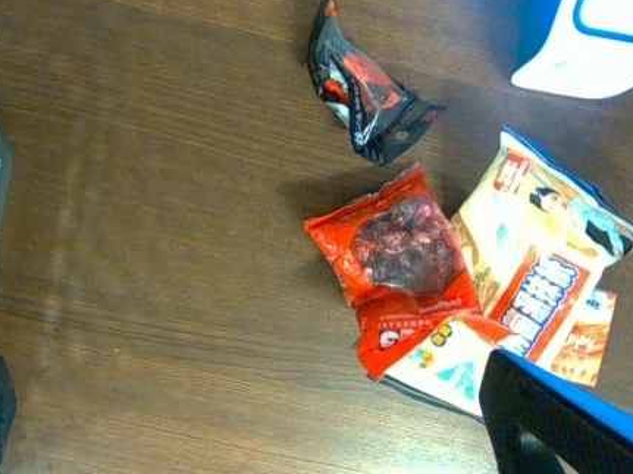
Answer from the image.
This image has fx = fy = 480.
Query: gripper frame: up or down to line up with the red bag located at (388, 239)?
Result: down
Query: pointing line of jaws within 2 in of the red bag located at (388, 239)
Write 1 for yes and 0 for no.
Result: 0
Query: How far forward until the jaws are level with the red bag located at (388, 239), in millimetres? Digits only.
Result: 239
